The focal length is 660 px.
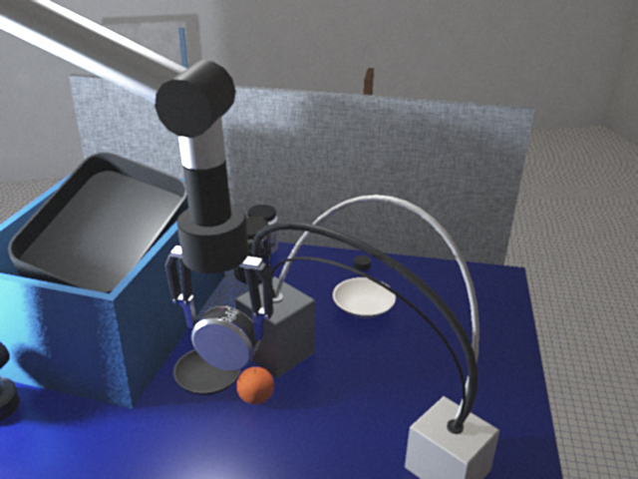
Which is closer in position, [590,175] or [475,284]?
[475,284]

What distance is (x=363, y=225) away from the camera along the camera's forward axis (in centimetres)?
184.6

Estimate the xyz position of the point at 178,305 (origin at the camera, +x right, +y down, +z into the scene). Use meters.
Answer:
(-0.255, 0.121, 1.196)

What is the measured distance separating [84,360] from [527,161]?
3.280 meters

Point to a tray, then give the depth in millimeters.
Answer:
(99, 224), 1195 millimeters

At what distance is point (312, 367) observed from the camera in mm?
1168

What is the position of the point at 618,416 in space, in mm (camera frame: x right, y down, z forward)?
(977, 577, 2138)

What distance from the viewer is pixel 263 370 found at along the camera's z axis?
1083 millimetres

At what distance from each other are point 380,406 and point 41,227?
0.670 meters

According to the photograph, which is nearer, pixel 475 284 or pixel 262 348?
pixel 262 348

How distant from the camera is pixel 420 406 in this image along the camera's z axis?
1092 mm

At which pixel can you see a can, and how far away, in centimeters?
(225,338), 83.1 centimeters

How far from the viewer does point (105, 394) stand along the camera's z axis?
107.8cm

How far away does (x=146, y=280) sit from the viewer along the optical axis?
105.5 centimetres

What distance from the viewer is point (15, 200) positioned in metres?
3.327

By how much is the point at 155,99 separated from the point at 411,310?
78.6 cm

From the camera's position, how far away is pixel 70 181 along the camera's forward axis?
119.9 centimetres

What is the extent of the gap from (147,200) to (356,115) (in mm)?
658

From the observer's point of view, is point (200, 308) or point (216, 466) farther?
point (200, 308)
